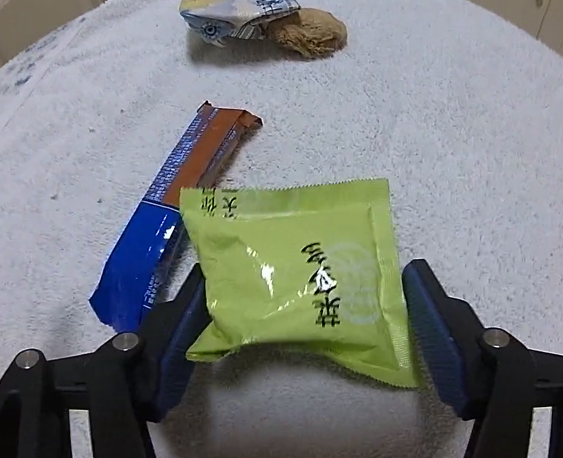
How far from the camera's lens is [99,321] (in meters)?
0.126

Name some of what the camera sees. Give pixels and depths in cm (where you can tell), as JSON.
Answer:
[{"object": "towel-covered tabletop", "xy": [520, 172], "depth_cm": 13.5}, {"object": "blue-brown bar wrapper", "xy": [175, 223]}]

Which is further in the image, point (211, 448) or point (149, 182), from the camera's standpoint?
point (149, 182)

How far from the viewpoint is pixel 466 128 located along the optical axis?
14.9 cm

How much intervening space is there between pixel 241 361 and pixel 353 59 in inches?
6.25

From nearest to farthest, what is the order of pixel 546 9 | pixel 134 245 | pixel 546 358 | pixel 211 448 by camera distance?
pixel 546 358 → pixel 211 448 → pixel 134 245 → pixel 546 9

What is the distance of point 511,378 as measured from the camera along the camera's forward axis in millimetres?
62

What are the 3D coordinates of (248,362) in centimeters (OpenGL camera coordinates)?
(-1.1, -4.5, -11.6)

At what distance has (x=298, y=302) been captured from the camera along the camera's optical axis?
98 mm

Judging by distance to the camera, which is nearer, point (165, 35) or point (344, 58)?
point (344, 58)

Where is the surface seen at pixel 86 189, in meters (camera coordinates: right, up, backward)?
(-0.094, 0.016, -0.155)

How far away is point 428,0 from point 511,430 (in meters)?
0.263

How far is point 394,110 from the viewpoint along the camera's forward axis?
158 mm

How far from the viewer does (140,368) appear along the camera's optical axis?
76 millimetres

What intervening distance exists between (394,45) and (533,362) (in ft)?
0.595

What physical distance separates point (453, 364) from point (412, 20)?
209 millimetres

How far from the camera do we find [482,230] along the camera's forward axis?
0.414ft

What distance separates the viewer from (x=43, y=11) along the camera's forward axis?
1.919 ft
